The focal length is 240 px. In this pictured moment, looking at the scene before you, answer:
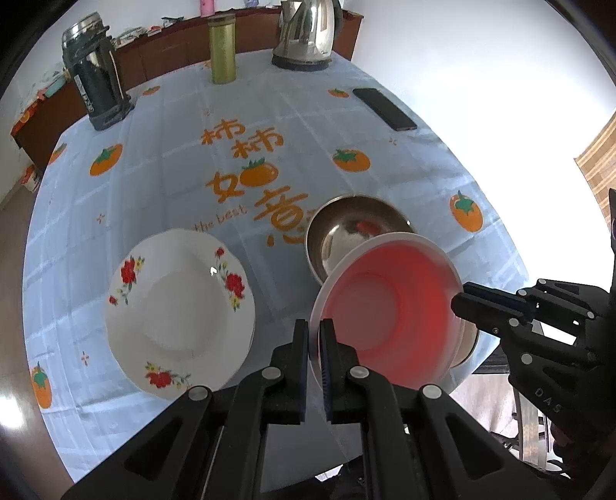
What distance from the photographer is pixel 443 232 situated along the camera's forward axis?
1.070ft

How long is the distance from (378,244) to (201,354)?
0.656 ft

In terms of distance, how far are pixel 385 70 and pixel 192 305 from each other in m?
1.10

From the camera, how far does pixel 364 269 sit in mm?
169

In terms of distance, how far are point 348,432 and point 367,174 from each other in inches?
14.10

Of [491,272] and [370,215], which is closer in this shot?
[370,215]

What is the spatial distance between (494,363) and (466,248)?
73.6cm

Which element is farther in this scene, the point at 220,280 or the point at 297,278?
the point at 297,278

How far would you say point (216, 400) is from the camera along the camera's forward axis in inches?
2.70

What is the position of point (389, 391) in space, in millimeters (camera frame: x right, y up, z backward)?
(26, -42, -67)

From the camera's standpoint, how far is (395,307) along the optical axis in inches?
6.98

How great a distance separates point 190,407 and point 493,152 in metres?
0.93

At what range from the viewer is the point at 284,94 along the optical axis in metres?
0.41

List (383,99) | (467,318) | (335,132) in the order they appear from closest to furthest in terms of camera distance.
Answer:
(467,318) < (335,132) < (383,99)

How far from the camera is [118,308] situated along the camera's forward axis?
0.20 metres

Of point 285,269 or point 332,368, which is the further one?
point 285,269

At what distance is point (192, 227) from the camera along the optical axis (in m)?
0.28

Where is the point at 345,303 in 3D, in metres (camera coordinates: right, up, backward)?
(0.026, -0.028, -0.171)

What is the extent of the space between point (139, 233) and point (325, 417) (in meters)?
0.34

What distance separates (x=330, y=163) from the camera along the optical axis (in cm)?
34.1

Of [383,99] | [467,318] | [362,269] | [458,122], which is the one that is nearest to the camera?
[467,318]

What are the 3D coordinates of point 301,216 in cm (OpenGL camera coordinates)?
(-1.2, 6.3, -30.0)

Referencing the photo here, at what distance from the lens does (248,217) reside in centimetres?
29.2
